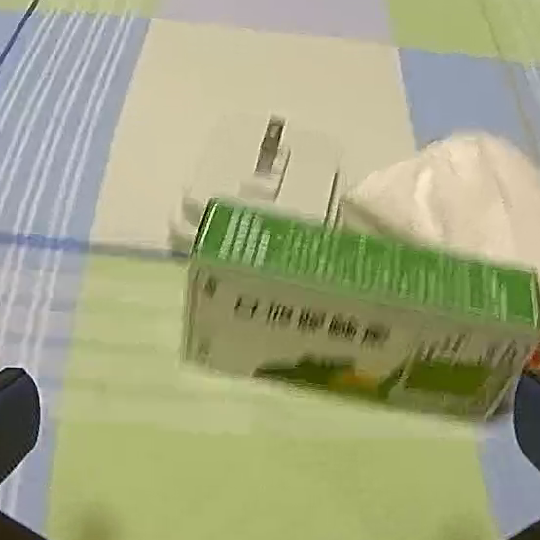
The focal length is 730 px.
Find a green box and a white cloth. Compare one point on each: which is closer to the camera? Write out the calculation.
Green box: at (288, 300), depth ≈ 22.1 cm
White cloth: at (467, 194), depth ≈ 27.3 cm
Comparison: 22.1 < 27.3
Closer: green box
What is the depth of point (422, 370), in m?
0.233
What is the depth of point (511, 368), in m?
0.225
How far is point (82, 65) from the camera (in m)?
0.363
